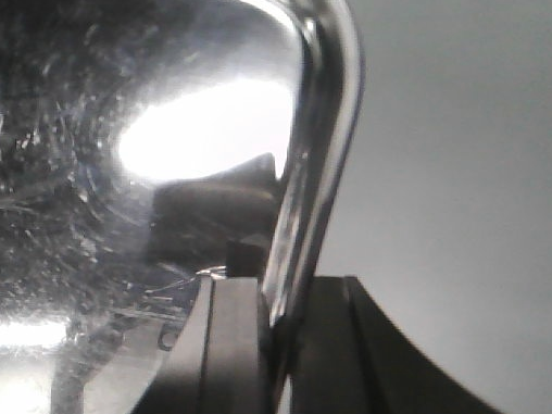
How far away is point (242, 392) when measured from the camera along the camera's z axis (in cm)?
8.3

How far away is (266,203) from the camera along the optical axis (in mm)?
146

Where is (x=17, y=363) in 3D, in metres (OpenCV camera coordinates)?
(-0.074, 0.045, 0.160)

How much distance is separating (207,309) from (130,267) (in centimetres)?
6.2

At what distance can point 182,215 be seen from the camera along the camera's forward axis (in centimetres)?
15.4

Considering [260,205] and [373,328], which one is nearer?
[373,328]

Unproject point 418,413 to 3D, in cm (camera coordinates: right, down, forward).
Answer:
(1.8, 2.6, 7.0)

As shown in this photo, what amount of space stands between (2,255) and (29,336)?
0.025m

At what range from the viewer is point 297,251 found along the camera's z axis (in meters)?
0.132

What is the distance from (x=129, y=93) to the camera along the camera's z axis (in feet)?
0.508

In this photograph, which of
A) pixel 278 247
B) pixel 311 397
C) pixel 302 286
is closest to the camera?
pixel 311 397

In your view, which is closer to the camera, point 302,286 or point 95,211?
point 302,286

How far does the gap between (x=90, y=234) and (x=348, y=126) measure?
3.18 inches

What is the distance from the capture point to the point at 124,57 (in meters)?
0.155

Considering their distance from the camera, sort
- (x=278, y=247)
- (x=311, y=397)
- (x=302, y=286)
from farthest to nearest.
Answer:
(x=278, y=247), (x=302, y=286), (x=311, y=397)

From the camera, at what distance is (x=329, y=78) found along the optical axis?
15.1 centimetres

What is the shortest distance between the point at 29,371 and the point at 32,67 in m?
0.088

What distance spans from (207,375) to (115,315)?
0.260 ft

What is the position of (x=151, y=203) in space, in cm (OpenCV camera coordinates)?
(-3.5, -0.1, 15.5)

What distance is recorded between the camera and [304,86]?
146 millimetres

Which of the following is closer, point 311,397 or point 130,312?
point 311,397

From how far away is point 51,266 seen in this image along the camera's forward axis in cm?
15.8
